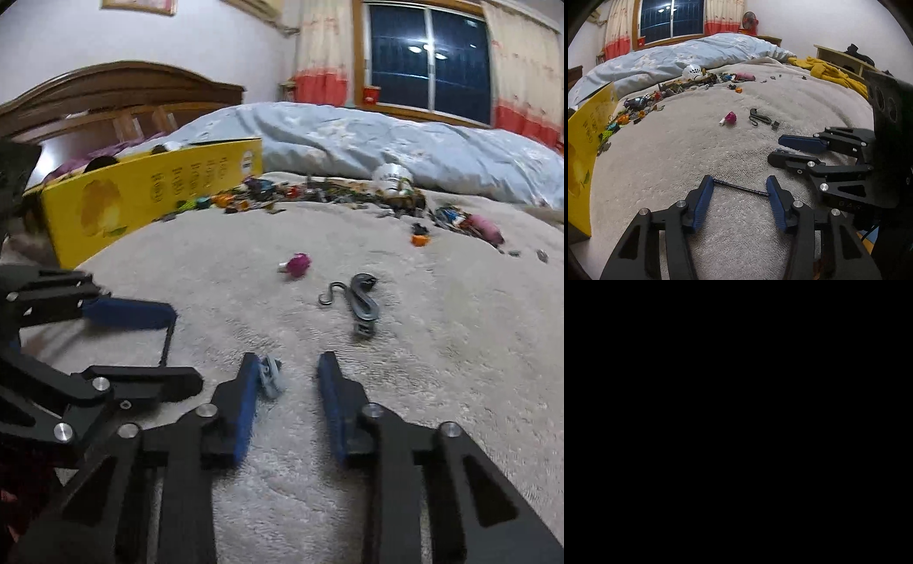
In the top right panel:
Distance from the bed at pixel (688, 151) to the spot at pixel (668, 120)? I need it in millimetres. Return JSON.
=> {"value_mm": 88}
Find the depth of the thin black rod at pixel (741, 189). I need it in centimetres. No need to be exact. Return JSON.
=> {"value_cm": 11}
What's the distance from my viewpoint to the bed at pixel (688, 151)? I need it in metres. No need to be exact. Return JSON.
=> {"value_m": 0.14}
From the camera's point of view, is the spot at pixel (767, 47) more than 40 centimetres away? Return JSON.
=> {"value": true}
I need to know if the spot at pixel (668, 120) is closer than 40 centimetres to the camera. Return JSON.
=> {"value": true}
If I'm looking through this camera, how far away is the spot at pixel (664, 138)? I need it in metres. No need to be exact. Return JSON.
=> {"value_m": 0.15}
